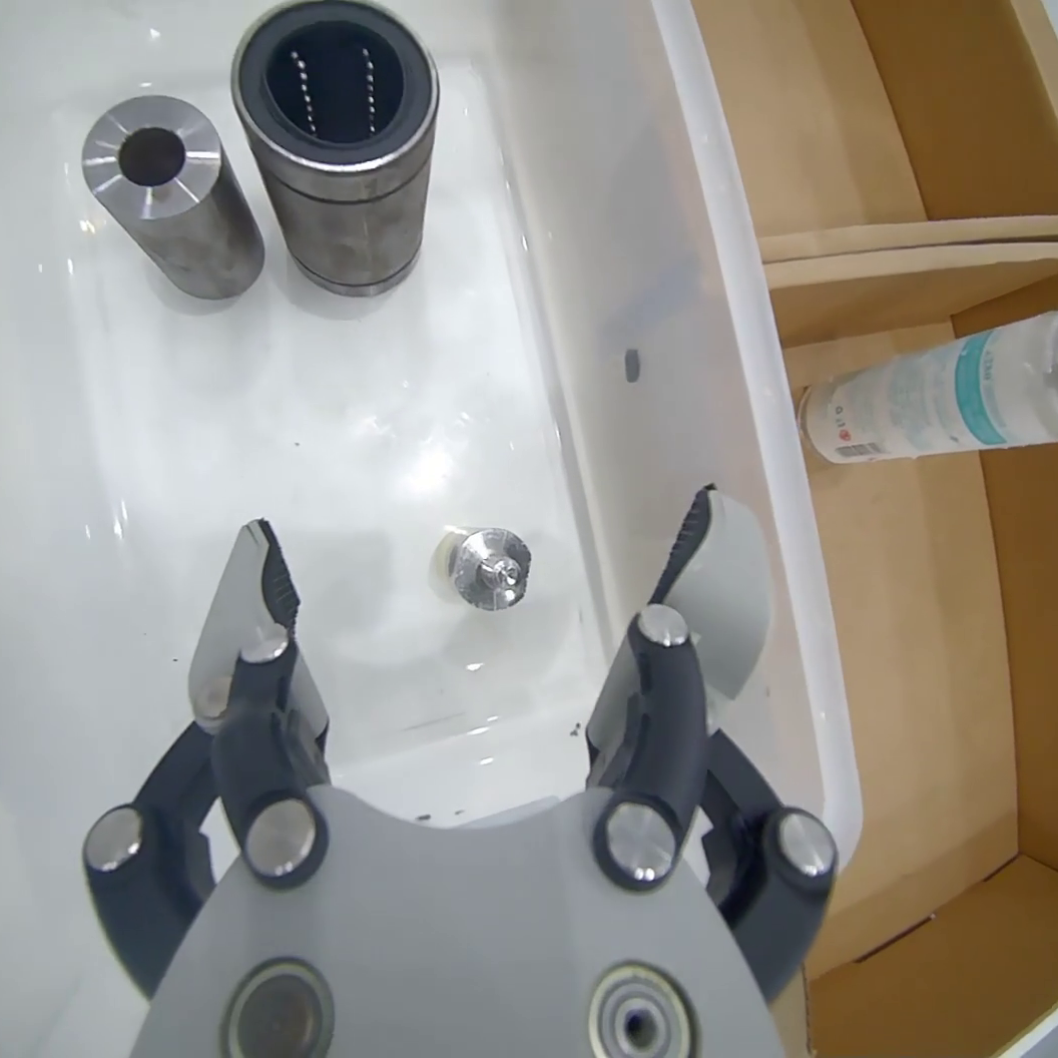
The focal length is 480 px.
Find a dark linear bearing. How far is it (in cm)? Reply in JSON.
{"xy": [337, 150], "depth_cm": 11.6}
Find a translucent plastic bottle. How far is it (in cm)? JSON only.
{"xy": [962, 398], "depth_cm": 14.4}
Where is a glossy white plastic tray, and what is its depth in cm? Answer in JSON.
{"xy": [728, 299], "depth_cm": 10.3}
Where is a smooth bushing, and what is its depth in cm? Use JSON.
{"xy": [174, 195], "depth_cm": 12.7}
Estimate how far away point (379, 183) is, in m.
0.12
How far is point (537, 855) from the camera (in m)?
0.06
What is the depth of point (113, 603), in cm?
16.9
